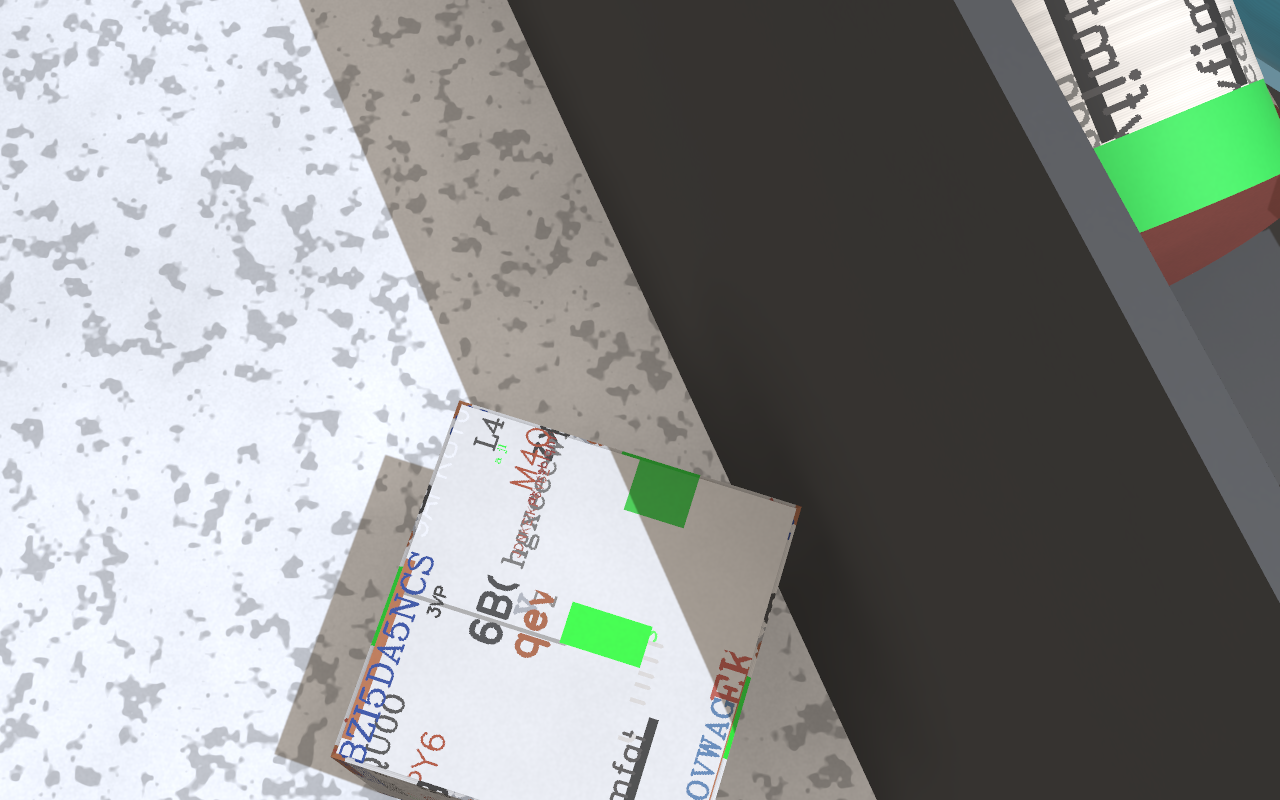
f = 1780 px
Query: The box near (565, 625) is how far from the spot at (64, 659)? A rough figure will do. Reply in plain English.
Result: Around 5 in.
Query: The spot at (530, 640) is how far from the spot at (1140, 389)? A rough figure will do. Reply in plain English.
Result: Around 6 in.
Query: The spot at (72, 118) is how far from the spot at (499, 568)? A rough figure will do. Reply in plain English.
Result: Around 7 in.
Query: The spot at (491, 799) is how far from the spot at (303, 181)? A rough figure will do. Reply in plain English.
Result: Around 7 in.
